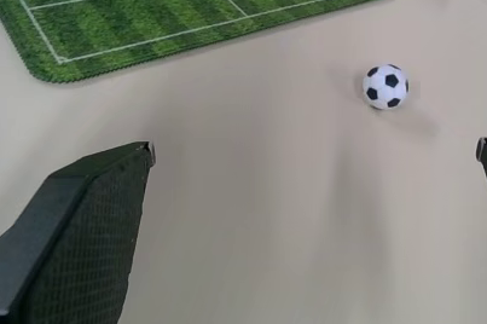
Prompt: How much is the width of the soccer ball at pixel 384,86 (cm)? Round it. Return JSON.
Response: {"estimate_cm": 2}

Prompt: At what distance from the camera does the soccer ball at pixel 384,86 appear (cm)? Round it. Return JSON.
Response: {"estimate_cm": 24}

